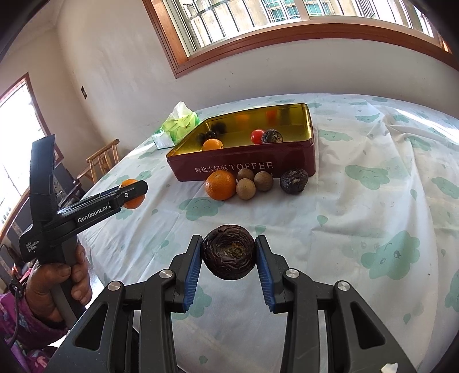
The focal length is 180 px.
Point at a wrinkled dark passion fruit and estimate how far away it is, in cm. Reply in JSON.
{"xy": [227, 255], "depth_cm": 10.5}
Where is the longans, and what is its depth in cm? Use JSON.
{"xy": [255, 179], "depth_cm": 21.1}
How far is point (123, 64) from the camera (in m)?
0.925
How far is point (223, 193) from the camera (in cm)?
21.7
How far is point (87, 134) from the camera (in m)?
1.987
